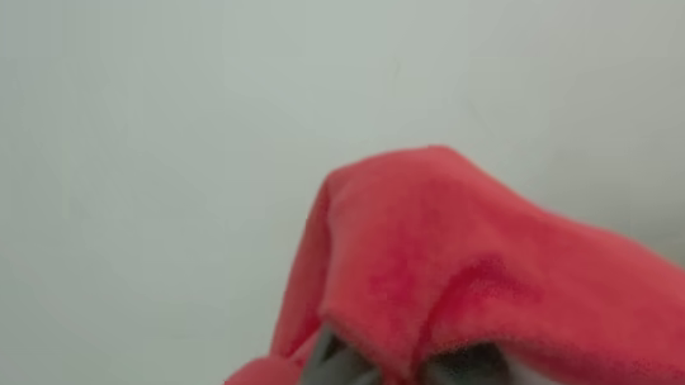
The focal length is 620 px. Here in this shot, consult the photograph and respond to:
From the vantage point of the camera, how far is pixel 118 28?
551 millimetres

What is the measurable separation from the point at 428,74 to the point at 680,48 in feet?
1.321

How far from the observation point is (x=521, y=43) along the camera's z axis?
72.3cm

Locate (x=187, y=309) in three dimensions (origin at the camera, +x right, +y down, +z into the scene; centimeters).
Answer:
(-17.2, 13.1, 69.6)

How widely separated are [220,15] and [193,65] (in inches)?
2.04

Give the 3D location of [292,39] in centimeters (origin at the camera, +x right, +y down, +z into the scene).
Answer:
(-4.8, -14.9, 61.5)

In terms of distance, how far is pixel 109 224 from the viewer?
0.620 metres

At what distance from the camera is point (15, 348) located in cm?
63.5

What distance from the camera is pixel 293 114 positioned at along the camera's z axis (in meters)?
0.648

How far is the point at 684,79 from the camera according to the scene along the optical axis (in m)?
0.859

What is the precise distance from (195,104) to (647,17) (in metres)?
0.580

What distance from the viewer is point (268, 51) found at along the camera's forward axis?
2.005 ft

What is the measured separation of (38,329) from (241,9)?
1.241 feet

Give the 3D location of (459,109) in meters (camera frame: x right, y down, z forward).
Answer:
(0.139, -0.098, 0.727)

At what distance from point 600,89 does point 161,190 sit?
22.30 inches

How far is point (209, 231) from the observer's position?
0.665 metres

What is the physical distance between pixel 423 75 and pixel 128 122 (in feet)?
1.019

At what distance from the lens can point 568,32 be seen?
2.433 ft
